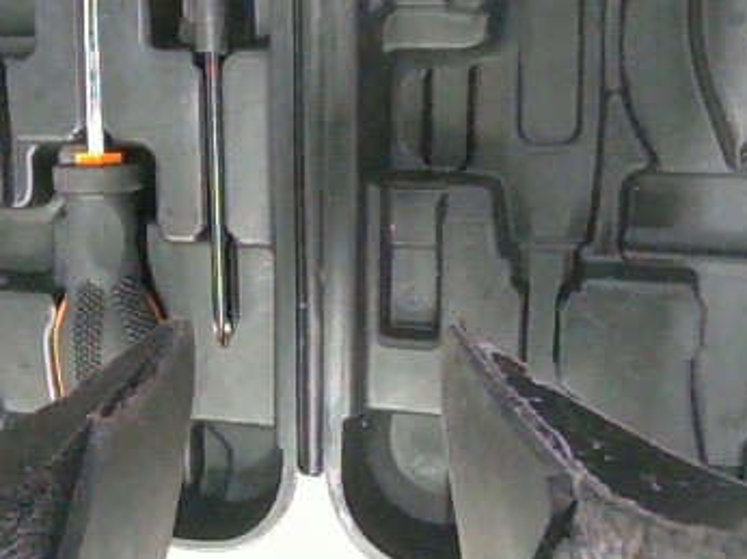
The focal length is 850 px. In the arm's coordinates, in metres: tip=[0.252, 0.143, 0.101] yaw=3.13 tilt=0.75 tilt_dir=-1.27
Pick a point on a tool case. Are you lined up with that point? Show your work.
Tool case: pixel (616, 74)
Where the gripper would land if lowered vertically: (396, 258)
Offset right in the picture: about 0.052 m
Offset up in the picture: about 0.047 m
Picture right, in the arm's axes = (cos(yaw), sin(yaw)) = (cos(3.13), sin(3.13)) = (-1.000, 0.012)
Picture up, in the arm's axes = (-sin(yaw), cos(yaw)) = (-0.012, -1.000)
Move = offset right * picture right + offset up * picture up = 0.052 * (-1.000, 0.012) + 0.047 * (-0.012, -1.000) = (-0.053, -0.046) m
Goal = tip + move = (0.252, 0.143) + (-0.053, -0.046) = (0.199, 0.097) m
Length of the move = sqrt((-0.053)^2 + (-0.046)^2) = 0.070 m
Lined up (within 0.02 m)? 0.070 >= 0.02, so no
